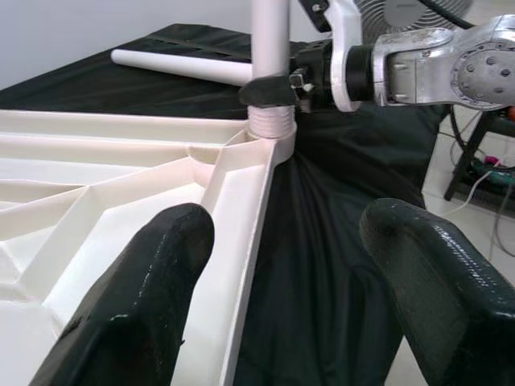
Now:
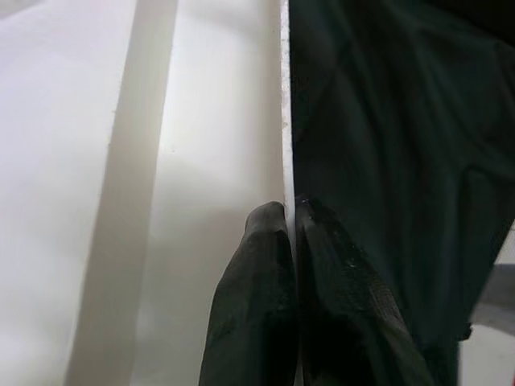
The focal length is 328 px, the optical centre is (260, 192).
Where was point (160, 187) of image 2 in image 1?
hidden
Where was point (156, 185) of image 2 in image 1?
hidden
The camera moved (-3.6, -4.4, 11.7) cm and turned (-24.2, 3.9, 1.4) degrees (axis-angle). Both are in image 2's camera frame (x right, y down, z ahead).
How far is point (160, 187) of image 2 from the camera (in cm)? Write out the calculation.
Match in image 1: hidden, so can't triangulate
Depth by eye ≈ 14.8 cm
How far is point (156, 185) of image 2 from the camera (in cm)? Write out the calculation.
Match in image 1: hidden, so can't triangulate
Depth by eye ≈ 14.8 cm
